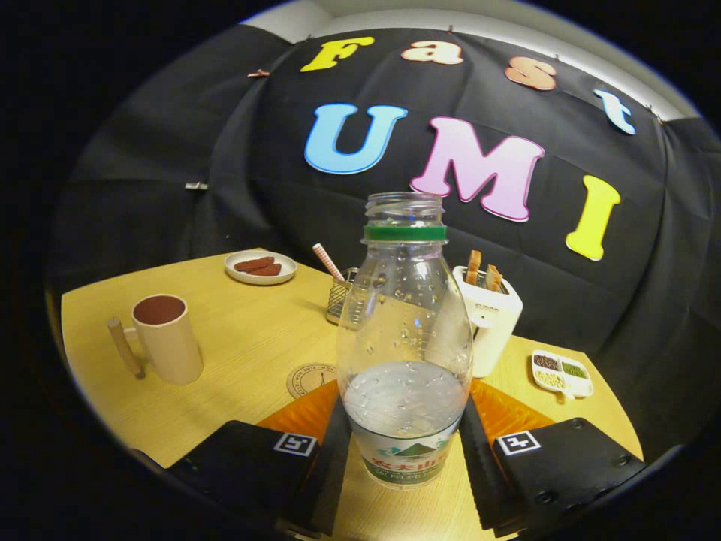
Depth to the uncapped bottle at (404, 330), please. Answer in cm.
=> 8.7 centimeters.
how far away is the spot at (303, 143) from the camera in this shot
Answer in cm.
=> 73.9 centimeters.
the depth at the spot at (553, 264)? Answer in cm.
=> 54.1 centimeters.
